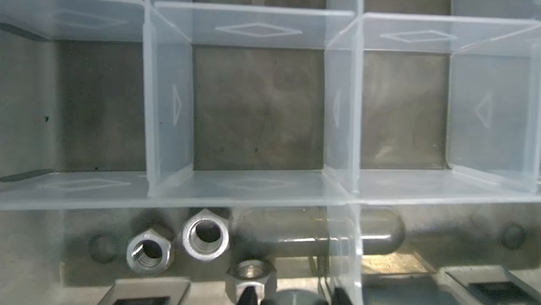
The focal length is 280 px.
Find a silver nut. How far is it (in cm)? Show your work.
Pixel: (149, 249)
Endpoints: (128, 265), (171, 240)
Apparent size = sqrt((171 - 128)^2 + (265 - 240)^2) = 50 px
Real size: about 2.4 cm
Depth = focal length * real size / apparent size = 280 * 2.4 / 50 = 13.4 cm
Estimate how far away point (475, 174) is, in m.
0.139
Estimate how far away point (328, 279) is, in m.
0.161
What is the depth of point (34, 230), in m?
0.134
